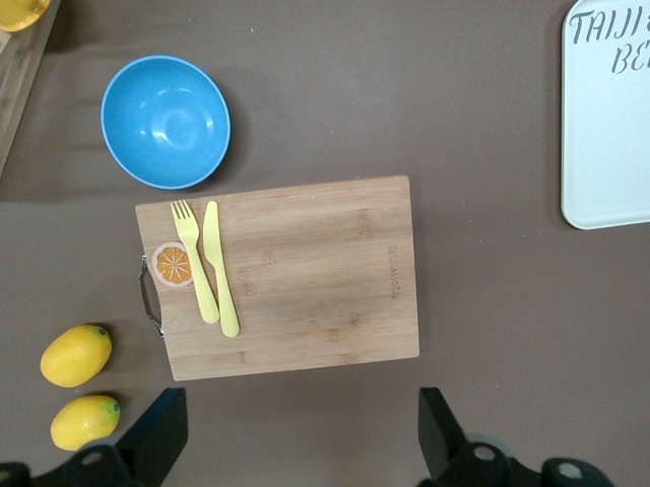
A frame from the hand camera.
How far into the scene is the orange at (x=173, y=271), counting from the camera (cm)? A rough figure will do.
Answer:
48 cm
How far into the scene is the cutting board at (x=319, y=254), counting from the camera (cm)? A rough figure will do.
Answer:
48 cm
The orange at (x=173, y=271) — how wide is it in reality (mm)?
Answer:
46 mm
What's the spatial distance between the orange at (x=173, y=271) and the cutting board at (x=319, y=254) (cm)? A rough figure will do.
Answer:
18 cm
